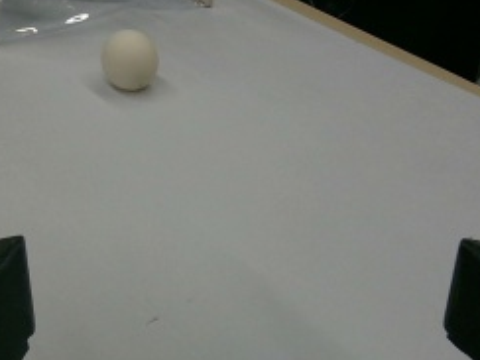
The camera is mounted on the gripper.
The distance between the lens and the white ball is 0.28 m.
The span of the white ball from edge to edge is 0.04 m.
